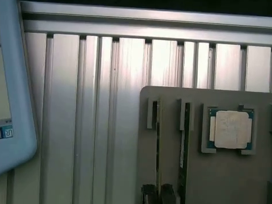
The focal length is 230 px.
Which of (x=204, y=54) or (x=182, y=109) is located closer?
(x=182, y=109)

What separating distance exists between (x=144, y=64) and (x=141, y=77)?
1.6cm

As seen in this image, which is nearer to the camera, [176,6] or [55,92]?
[55,92]

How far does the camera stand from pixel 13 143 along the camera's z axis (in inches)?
9.48

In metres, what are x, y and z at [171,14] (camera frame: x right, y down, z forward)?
(0.043, -0.107, 0.281)

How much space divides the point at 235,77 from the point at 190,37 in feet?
0.244

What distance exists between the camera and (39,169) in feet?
0.888

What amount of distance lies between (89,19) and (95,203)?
223 millimetres

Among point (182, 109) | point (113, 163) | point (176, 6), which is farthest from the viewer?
point (176, 6)

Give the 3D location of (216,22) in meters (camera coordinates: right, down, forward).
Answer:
(0.100, -0.098, 0.280)

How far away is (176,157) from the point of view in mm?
261

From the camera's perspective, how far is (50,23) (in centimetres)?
28.4

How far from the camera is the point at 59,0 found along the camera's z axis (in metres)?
1.108

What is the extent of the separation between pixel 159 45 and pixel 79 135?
0.146m

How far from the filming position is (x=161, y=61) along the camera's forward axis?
27.9 centimetres

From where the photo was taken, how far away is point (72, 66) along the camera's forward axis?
27.9 cm

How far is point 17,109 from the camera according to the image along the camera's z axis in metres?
0.244
